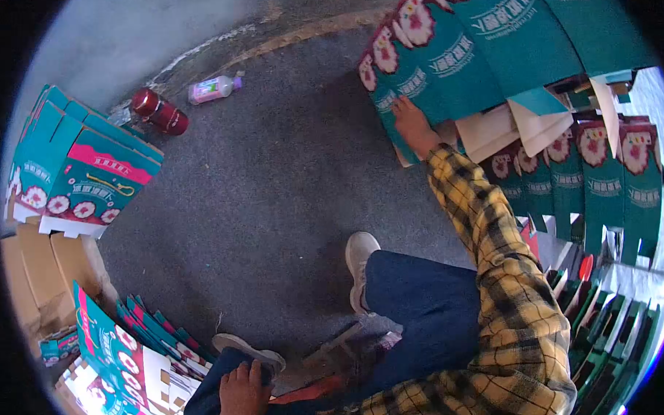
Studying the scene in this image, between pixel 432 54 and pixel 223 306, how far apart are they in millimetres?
828

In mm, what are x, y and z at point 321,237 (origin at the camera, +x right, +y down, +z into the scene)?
(-31, 83, 631)

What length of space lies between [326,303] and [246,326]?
27.7 cm

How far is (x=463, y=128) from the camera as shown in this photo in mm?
348

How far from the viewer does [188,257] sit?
0.57m

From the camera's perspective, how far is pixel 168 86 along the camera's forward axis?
0.46 metres

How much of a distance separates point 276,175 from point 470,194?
48.4 cm

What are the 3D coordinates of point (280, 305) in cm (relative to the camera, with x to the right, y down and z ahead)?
(-15.8, 29.4, 62.2)

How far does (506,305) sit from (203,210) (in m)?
0.69

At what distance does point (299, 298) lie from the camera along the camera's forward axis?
62.9 centimetres

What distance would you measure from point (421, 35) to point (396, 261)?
42.9 centimetres

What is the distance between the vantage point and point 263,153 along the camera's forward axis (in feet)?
1.95

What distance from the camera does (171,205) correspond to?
0.56 m

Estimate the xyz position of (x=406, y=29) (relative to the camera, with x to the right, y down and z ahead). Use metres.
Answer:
(0.137, -0.341, 0.311)

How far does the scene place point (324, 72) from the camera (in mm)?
603

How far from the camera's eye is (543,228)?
1.844 ft

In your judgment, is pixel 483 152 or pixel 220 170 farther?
pixel 220 170

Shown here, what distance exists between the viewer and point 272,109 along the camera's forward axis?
23.32 inches

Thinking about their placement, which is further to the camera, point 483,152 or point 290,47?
point 290,47

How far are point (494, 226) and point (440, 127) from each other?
264 mm
